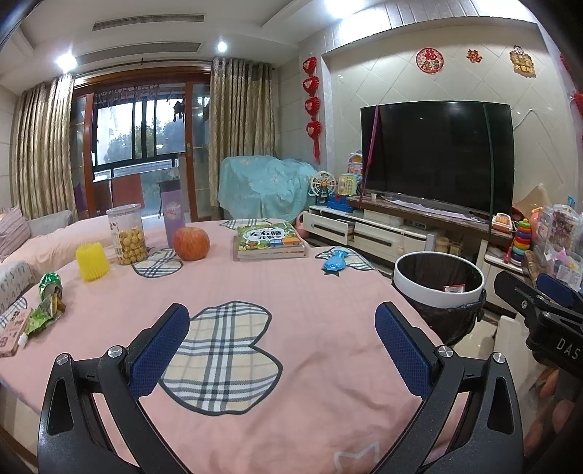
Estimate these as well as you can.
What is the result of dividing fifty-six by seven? Eight
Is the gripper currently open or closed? The gripper is open.
delta depth the spot at (191, 243) vs the pink tablecloth at (309, 302) (cm)? 14.6cm
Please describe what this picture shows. The picture shows a room with a television, tall curtained windows and a broad pink patterned surface holding several small objects, with black gripper jaws in the foreground.
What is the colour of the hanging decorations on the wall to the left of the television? Red
What's the distance to point (356, 314) from the camera position (cm)? 31.0cm
Which one is closer to the lens, the yellow foam sleeve at (92, 261) or the purple bottle at (172, 213), in this image? the yellow foam sleeve
